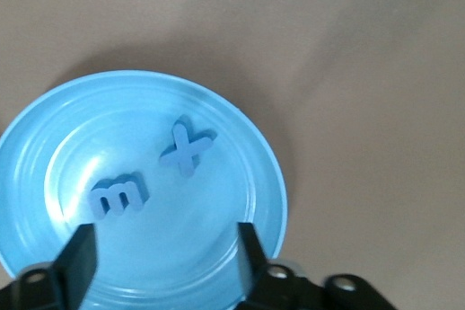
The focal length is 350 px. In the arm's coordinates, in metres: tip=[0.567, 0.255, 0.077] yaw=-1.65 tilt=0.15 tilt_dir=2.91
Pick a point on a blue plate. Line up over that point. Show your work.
Blue plate: at (143, 155)
Spot straight below the gripper: (175, 167)
Offset right in the picture ~ -0.022 m
Offset up in the picture ~ 0.007 m
Picture right, in the arm's axes = (cos(yaw), sin(yaw)) = (cos(-1.65), sin(-1.65)) = (-0.079, -0.997)
Picture up, in the arm's axes = (-sin(yaw), cos(yaw)) = (0.997, -0.079)
Move = offset right * picture right + offset up * picture up = -0.022 * (-0.079, -0.997) + 0.007 * (0.997, -0.079) = (0.009, 0.021) m
Goal = tip + move = (0.567, 0.255) + (0.009, 0.021) = (0.576, 0.276) m
Distance to move = sqrt(0.009**2 + 0.021**2) = 0.023 m
Lined up before moving (within 0.02 m)? 0.023 >= 0.02, so no
